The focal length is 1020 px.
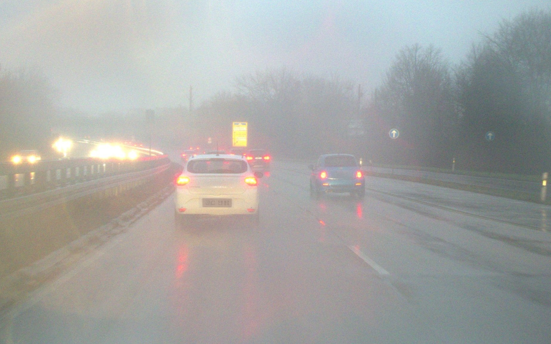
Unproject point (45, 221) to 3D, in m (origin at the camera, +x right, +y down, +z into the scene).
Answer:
(-4.35, 0.93, 19.33)

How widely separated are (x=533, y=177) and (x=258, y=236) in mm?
15520

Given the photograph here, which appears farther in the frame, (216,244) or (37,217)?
(216,244)

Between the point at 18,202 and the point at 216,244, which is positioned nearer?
the point at 18,202

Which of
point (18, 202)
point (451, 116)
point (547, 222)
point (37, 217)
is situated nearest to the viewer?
point (18, 202)

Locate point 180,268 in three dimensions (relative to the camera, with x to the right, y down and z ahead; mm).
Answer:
(-1803, 1831, 19437)

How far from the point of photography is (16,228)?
1831cm

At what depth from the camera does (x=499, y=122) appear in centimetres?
6419

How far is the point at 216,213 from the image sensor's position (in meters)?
19.5

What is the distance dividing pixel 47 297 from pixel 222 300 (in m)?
8.70

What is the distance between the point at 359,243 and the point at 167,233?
14.4 metres

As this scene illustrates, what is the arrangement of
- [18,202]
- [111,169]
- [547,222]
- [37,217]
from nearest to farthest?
[18,202] → [37,217] → [111,169] → [547,222]

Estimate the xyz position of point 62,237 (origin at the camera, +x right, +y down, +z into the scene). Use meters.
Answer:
(-3.60, 1.10, 17.26)

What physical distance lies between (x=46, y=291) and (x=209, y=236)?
8253 mm

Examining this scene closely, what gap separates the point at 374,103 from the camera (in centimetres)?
6331

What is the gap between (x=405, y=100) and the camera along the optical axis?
207 feet

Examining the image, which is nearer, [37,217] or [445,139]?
[37,217]

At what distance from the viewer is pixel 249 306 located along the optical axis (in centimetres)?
1941

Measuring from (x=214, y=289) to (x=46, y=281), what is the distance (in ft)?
25.4

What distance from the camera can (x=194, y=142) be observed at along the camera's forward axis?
19544 mm

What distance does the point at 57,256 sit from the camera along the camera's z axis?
14.4 meters

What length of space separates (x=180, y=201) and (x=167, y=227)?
0.54 meters

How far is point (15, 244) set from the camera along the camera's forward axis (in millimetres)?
15963
